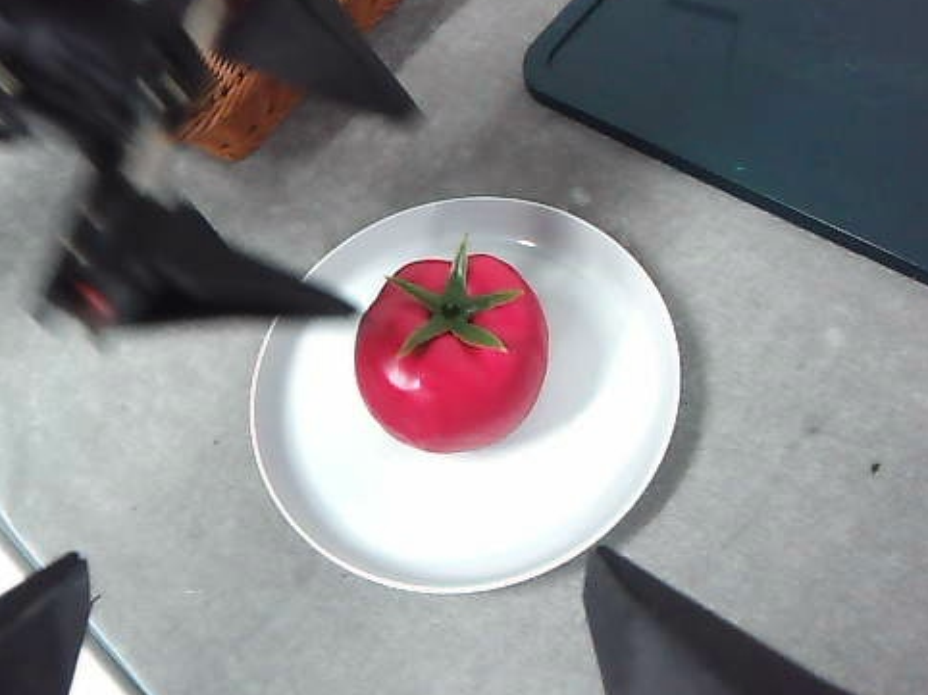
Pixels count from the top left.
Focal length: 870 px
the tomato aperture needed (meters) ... 0.075
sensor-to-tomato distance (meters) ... 0.326
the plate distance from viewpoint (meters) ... 0.349
